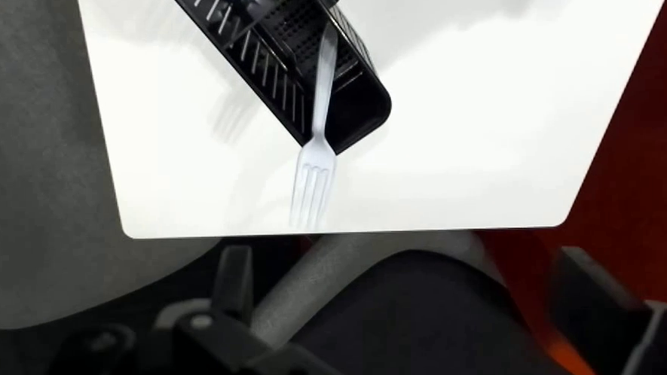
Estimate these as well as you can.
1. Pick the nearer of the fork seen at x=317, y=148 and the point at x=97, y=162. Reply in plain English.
Of the point at x=97, y=162 and the fork seen at x=317, y=148, the one nearer the lens is the fork seen at x=317, y=148.
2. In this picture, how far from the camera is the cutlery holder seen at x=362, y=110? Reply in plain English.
The cutlery holder seen at x=362, y=110 sits 35.9 centimetres from the camera.
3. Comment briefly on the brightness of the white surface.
Very bright and overexposed in places
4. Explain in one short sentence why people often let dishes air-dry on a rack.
A rack lets water drip off and air move around the dishes so they dry without a towel.
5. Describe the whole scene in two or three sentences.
A white plastic fork rests with its handle in a black slatted basket and its tines hanging over the edge onto a glossy white surface. Below the surface there are dark shapes and a grey tube-like bar, with parts of the gripper at the bottom of the view. The background is grey on the left and deep red on the right.
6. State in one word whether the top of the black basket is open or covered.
Open
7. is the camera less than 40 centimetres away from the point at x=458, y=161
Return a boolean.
false
